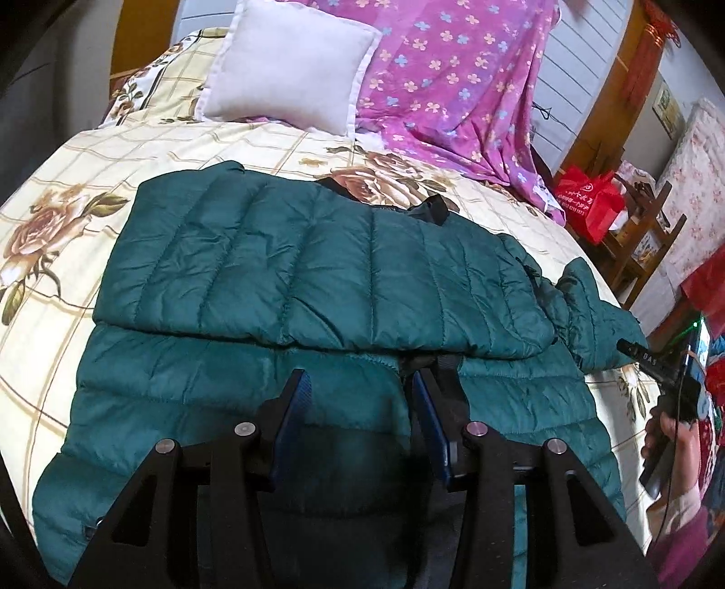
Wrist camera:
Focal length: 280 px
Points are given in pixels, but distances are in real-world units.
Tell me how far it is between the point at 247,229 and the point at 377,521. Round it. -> 20 centimeters.
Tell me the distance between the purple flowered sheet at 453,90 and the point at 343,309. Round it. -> 92 centimeters.
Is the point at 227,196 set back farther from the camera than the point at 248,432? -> Yes.
